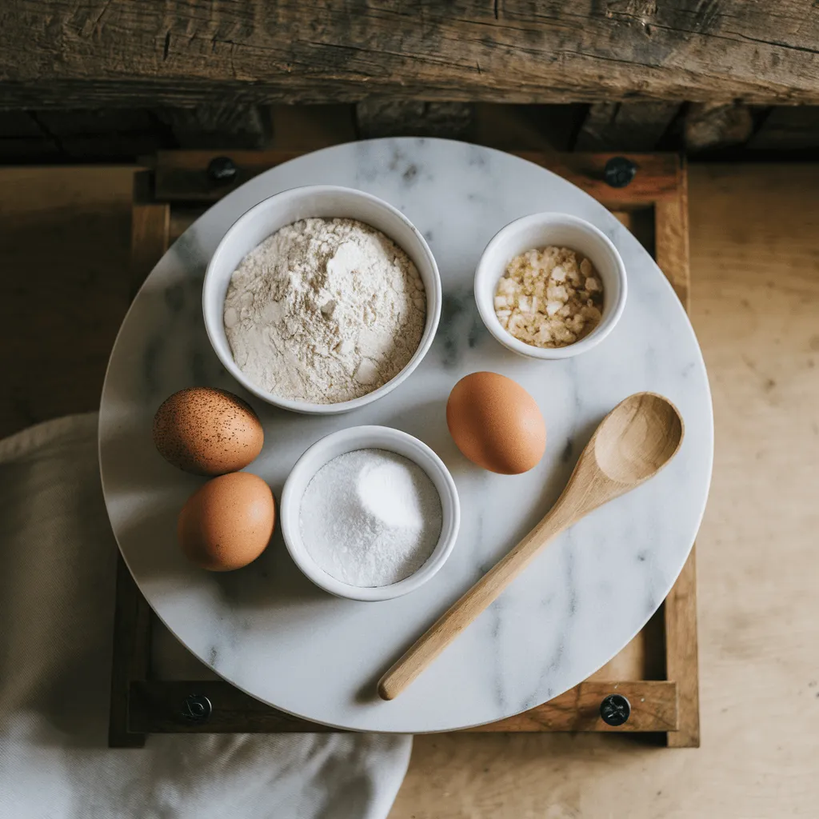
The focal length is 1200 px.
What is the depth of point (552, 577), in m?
0.650
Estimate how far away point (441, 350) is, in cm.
67.1
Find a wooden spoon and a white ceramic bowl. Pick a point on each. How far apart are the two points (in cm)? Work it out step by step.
Wooden spoon: pixel (585, 493), depth ≈ 64.5 cm
White ceramic bowl: pixel (289, 214), depth ≈ 65.4 cm
Difference in the image plane ≈ 21.9 cm
Depth difference = 65.4 - 64.5 = 0.9 cm
Straight-line distance = sqrt(difference in the image plane^2 + depth difference^2) = sqrt(21.9^2 + 0.9^2) = 21.9 cm
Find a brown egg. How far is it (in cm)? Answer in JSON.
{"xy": [207, 431], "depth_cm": 61.4}
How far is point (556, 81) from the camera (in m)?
0.667
